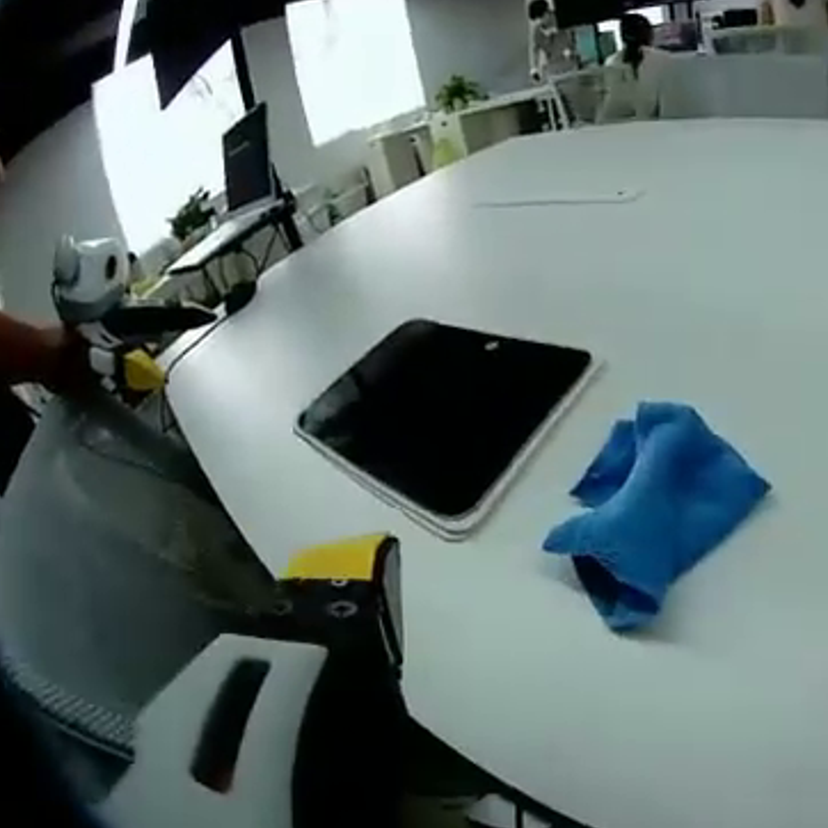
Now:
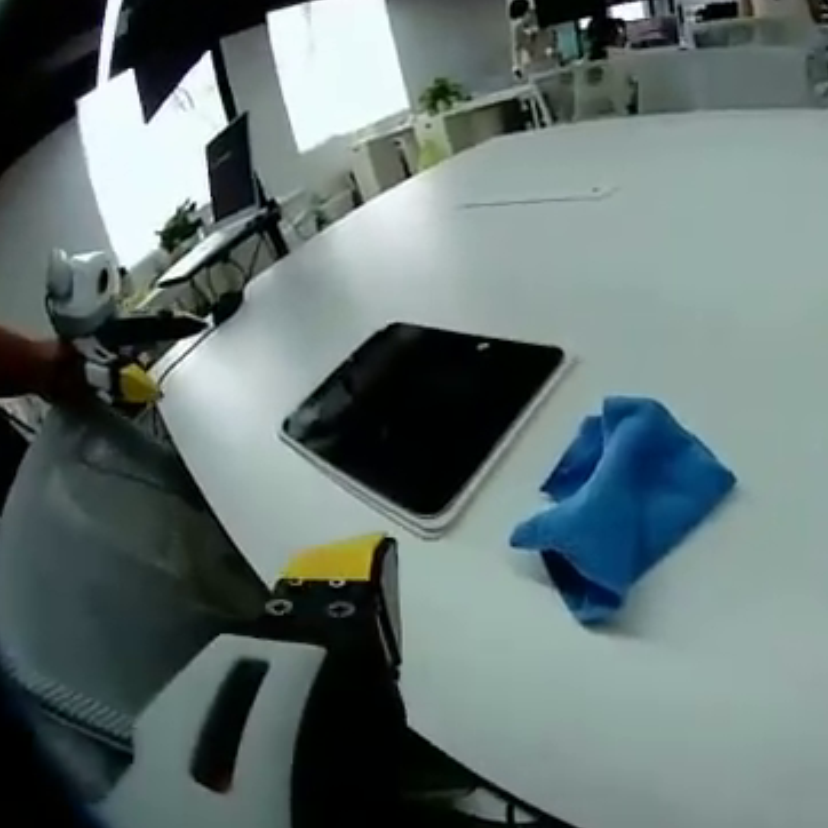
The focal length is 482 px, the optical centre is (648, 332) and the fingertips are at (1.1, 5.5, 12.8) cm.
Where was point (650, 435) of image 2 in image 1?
[687, 441]
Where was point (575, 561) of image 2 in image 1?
[612, 567]
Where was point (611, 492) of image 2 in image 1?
[650, 498]
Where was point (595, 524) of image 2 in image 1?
[635, 530]
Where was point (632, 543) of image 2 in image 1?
[669, 549]
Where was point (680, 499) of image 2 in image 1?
[714, 506]
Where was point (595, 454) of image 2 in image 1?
[628, 459]
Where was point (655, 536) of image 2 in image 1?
[691, 542]
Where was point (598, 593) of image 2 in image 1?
[634, 599]
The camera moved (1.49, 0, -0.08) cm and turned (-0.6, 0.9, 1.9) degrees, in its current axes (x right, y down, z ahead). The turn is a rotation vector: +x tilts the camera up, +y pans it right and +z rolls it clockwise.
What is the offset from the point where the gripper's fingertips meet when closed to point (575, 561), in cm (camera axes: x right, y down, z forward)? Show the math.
In image 1: (612, 567)
Lens distortion: too large to triangulate
Depth by eye ~ 17.5 cm
Right of the camera ~ -2.9 cm
Down from the camera ~ 9.1 cm
Offset = (right, down, depth) - fingertips = (-2.9, 9.1, 17.5) - (1.1, 5.5, 12.8) = (-4.0, 3.6, 4.7) cm
Between the fingers? no
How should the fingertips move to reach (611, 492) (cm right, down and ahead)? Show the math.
In image 1: (650, 498)
Lens distortion: small
Without the rotation = (650, 498) rotated by (0.6, -0.9, -1.9) degrees = (648, 492)
Disparity in x = 648 - 611 = 37 px
Pixels from centre = 648 - 648 = 0 px
Depth = (focal length * move right - pixels from centre * move ahead) / disparity = (482 * 1.49 - 0 * (-0.08)) / 37 = (718.18 - 0) / 37 = 718.18 / 37 = 19.4 cm
Right of the camera ~ -1.6 cm
Down from the camera ~ 6.7 cm
Offset = (right, down, depth) - fingertips = (-1.6, 6.7, 19.4) - (1.1, 5.5, 12.8) = (-2.7, 1.2, 6.6) cm
Between the fingers? no
